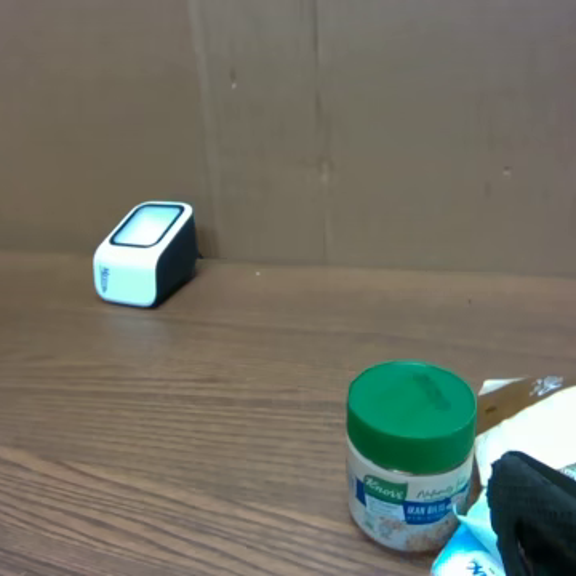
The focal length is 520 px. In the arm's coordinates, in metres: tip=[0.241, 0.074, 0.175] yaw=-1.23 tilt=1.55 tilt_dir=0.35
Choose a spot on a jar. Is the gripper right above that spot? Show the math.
Jar: at (412, 402)
Going straight down, the gripper lands: below the picture
Gap right in the picture ≈ 0.076 m
Gap up in the picture ≈ 0.145 m
Picture right, in the arm's axes = (cos(yaw), sin(yaw)) = (cos(-1.23), sin(-1.23)) = (0.334, -0.942)
Picture up, in the arm's axes = (-sin(yaw), cos(yaw)) = (0.942, 0.334)
Move = gap right × picture right + gap up × picture up = 0.076 × (0.334, -0.942) + 0.145 × (0.942, 0.334) = (0.162, -0.023) m
Target = tip + move = (0.241, 0.074) + (0.162, -0.023) = (0.403, 0.051) m
Length of the move = √(0.162² + (-0.023)²) = 0.164 m
Lined up (within 0.02 m)? 0.164 ≥ 0.02, so no
